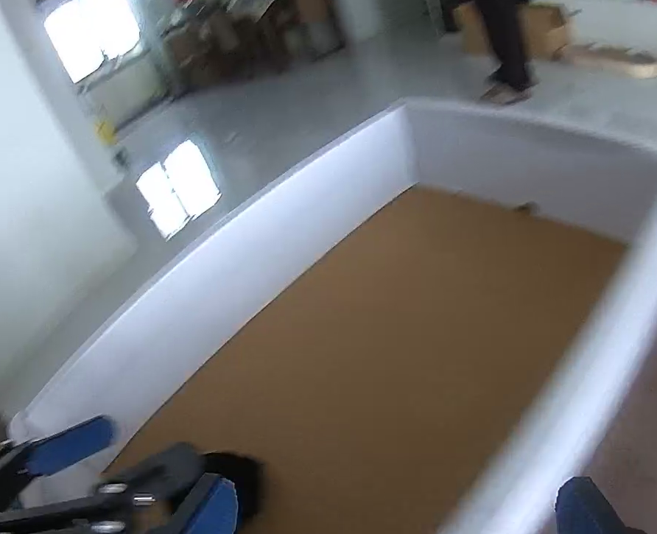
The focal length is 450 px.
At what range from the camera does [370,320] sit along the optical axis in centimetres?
37.7

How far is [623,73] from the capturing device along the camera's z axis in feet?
6.514

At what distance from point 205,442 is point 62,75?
3359 mm

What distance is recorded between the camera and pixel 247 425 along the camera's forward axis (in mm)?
328

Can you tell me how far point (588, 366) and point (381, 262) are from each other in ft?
0.861

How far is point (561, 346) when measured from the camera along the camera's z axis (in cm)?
29.0

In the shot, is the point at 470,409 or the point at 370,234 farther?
the point at 370,234

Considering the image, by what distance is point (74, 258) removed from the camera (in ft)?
6.570

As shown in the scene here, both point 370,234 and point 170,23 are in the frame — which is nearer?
point 370,234

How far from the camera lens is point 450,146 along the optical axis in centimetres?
44.7

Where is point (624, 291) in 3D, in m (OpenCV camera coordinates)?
(0.153, 0.007, 0.201)

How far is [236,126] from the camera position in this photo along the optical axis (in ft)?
10.592

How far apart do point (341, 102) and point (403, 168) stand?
251.7cm

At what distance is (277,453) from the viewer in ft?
0.987

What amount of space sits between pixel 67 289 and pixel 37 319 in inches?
8.55

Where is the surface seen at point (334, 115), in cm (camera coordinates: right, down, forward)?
(1.2, -92.6, 265.4)

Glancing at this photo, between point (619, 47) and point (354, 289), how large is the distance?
109.66 inches

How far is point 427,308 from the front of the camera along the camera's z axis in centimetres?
36.5

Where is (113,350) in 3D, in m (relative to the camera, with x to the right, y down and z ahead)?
(-0.168, 0.057, 0.319)

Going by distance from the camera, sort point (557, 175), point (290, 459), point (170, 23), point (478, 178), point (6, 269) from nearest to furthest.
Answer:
point (290, 459) → point (557, 175) → point (478, 178) → point (6, 269) → point (170, 23)

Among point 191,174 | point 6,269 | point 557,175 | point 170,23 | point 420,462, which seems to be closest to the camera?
point 420,462

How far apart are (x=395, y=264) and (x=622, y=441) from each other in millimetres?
253

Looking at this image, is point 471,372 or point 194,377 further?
point 194,377
